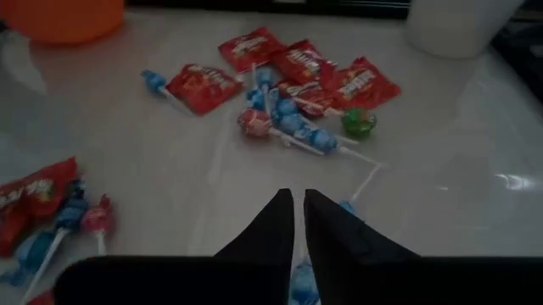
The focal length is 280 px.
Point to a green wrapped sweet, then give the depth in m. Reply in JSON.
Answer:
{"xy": [358, 121], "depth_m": 0.265}

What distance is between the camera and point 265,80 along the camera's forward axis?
0.31 metres

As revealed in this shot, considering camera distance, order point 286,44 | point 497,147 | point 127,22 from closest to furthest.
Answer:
1. point 497,147
2. point 286,44
3. point 127,22

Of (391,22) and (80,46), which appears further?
(391,22)

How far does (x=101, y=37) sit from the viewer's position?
39.7cm

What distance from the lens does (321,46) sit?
1.290 ft

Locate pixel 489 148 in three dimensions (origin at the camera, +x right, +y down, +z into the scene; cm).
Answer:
(21.4, -0.5, 27.0)

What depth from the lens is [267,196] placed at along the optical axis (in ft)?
0.76

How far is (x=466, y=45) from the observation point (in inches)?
14.15

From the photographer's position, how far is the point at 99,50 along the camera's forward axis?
1.228 ft

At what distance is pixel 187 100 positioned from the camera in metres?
0.30

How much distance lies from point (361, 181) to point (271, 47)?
22.6 centimetres

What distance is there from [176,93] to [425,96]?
0.29 m

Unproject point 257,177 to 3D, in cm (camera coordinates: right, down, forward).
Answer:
(-1.4, 2.1, 24.4)

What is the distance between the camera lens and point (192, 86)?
0.30 m

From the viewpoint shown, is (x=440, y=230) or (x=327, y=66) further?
(x=327, y=66)

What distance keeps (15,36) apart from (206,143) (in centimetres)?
36.9

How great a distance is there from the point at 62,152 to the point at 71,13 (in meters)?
0.20
